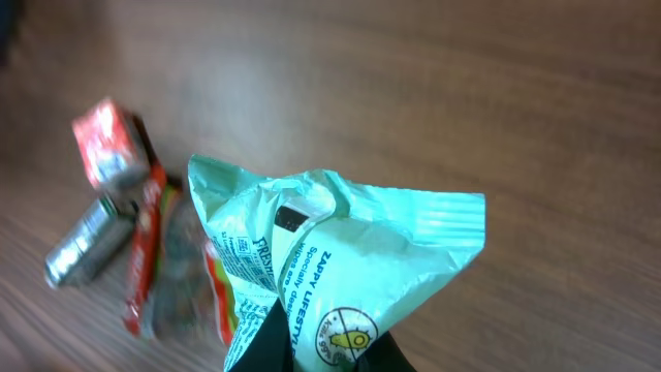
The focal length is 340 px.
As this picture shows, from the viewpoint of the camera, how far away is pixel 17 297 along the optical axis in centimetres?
35.4

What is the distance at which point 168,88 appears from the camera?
343mm

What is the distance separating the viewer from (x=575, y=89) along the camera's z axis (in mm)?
243

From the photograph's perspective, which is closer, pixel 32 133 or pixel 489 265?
pixel 489 265

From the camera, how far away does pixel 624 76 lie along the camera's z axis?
0.24 meters

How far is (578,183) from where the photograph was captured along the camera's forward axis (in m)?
0.23

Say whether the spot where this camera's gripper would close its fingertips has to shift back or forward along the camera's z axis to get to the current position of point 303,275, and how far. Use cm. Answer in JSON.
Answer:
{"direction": "back", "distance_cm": 1.8}

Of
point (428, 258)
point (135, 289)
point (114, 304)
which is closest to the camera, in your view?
point (428, 258)

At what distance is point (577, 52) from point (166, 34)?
0.38 m

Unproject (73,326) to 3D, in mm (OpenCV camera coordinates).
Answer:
(-253, 141, 331)

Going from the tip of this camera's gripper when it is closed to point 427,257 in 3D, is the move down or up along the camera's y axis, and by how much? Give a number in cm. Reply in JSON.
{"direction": "up", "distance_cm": 1.8}

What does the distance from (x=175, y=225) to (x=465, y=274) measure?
23.4 centimetres

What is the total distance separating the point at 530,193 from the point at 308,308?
0.23m

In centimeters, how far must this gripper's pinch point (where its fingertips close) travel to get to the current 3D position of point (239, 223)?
3.6

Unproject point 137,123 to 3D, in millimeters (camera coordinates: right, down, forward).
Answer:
(-197, -64, 347)

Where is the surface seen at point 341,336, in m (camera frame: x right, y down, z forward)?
(0.003, 0.031, 0.069)

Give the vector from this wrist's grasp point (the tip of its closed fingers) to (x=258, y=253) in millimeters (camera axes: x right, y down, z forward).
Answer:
(-20, -15, 3)

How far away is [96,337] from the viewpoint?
1.055 ft

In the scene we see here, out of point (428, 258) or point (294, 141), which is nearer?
point (428, 258)

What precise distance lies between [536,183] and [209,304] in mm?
268

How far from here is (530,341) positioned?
0.23 m

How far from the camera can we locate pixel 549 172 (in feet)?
0.79

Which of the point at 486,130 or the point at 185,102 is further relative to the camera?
the point at 185,102

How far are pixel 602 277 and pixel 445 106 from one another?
159 mm

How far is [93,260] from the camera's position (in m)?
0.32

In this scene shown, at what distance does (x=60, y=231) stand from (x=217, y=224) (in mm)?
352

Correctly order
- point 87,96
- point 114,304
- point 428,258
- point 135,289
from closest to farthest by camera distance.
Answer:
point 428,258 → point 135,289 → point 114,304 → point 87,96
